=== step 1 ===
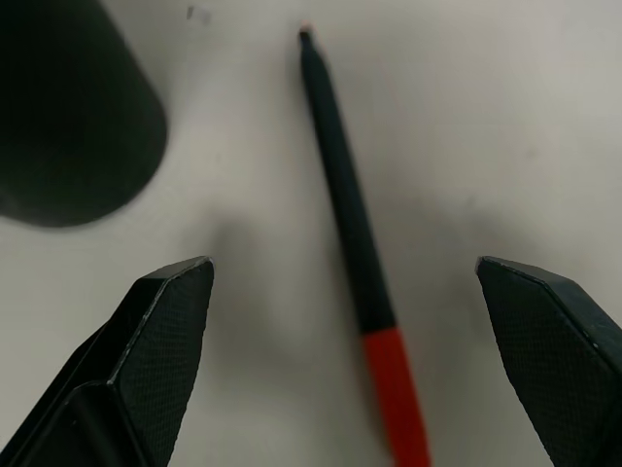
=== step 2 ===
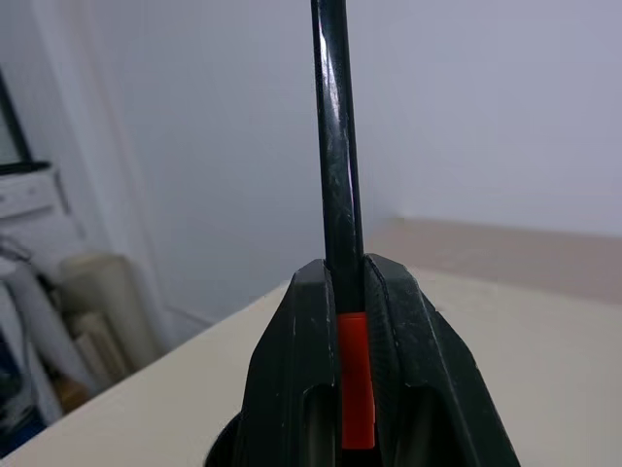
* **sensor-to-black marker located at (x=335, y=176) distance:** 0.095 meters
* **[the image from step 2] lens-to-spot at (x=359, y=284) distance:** 0.091 meters
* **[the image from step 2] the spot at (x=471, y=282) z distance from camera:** 0.447 meters
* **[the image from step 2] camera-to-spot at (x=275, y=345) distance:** 0.068 meters
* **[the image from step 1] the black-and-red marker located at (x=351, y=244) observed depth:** 0.106 meters
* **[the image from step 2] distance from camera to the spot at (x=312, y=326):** 0.069 meters
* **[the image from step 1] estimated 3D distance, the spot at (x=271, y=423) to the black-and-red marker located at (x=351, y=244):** 0.050 meters
